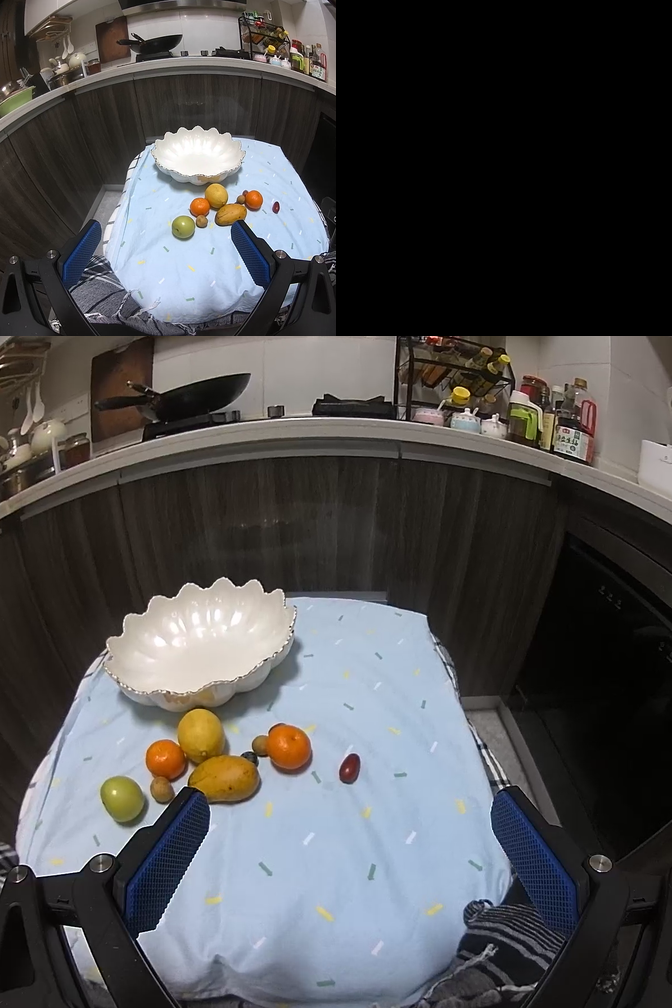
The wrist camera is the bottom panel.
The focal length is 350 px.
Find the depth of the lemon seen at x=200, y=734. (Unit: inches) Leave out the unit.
13.2
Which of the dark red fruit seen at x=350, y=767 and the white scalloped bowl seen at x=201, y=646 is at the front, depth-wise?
dark red fruit
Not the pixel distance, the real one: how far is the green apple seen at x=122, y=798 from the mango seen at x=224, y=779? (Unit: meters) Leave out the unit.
0.110
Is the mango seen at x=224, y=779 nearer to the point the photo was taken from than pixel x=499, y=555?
yes
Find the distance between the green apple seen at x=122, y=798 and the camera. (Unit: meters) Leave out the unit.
0.278
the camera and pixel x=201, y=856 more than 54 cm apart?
no
